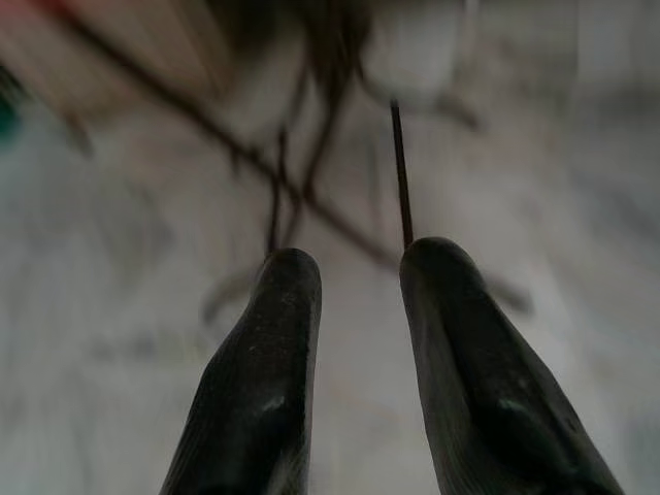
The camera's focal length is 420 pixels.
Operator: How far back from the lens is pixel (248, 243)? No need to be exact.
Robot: The camera is 83 centimetres from pixel (248, 243).
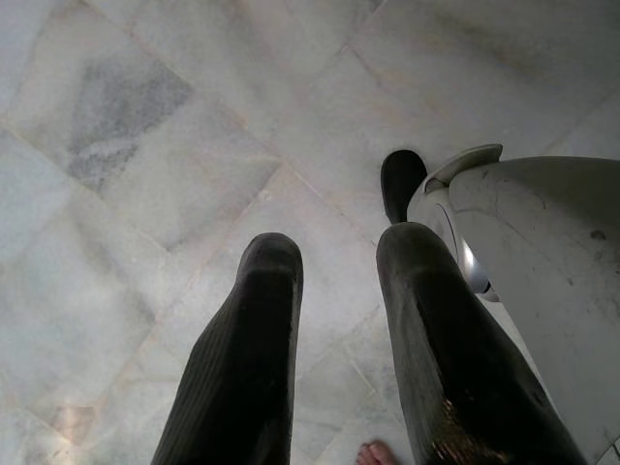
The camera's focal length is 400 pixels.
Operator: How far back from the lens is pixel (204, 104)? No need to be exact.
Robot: The camera is 60 centimetres from pixel (204, 104).
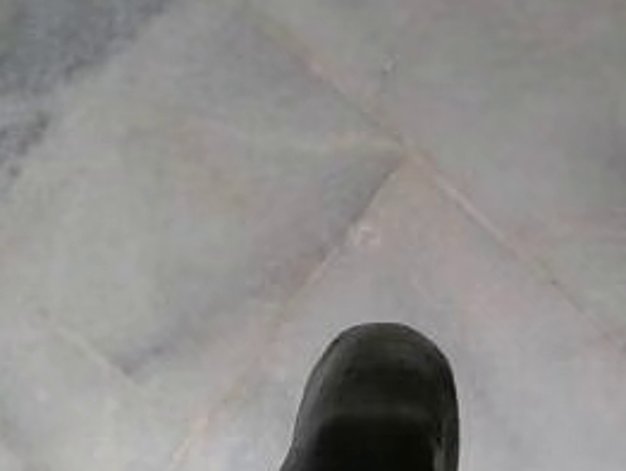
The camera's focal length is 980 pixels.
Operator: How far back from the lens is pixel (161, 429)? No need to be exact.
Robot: The camera is 67 centimetres from pixel (161, 429).
